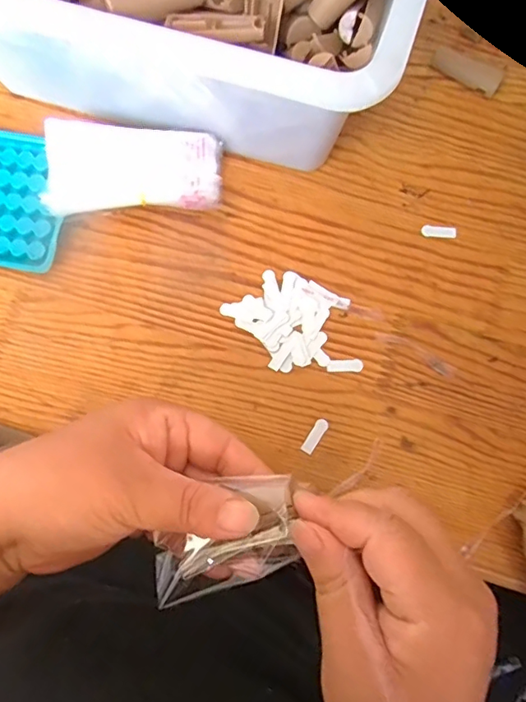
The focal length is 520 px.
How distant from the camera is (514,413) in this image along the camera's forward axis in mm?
323

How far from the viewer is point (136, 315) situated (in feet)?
1.107

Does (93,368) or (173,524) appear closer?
(173,524)

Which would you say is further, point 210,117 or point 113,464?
point 210,117

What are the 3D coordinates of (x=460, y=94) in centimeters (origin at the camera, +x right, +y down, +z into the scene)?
(13.8, -17.9, 36.6)

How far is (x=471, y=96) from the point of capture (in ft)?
1.200

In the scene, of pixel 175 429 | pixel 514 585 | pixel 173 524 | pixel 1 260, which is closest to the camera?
pixel 173 524

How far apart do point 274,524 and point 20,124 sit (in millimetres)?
321

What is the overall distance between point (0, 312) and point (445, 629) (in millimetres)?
305

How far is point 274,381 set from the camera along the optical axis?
1.080ft

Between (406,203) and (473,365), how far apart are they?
117mm

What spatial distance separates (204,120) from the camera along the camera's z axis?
33.1 cm

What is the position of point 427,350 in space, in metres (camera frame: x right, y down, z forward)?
(0.104, 0.000, 0.332)

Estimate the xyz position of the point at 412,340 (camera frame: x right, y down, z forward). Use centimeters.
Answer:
(9.5, -0.7, 33.4)

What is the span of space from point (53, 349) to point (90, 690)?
0.198 meters

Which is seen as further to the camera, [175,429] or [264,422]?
[264,422]

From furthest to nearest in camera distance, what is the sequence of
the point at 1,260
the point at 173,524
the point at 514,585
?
the point at 1,260
the point at 514,585
the point at 173,524

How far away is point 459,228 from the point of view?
34.8cm

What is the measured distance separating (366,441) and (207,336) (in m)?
0.118

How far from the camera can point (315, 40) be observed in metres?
0.276

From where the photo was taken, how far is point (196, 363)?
33.2cm

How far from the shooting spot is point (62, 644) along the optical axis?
21.8 centimetres

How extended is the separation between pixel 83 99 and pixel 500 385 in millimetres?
329
